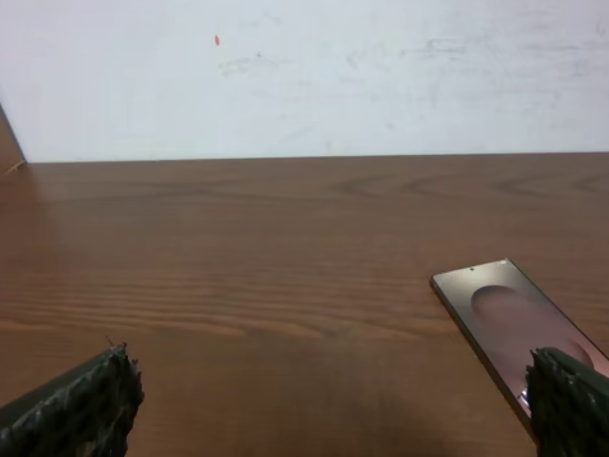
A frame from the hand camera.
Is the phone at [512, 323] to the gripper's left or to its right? right
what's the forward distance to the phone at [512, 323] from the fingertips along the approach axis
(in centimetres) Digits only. 17.9
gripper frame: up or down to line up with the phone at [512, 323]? down
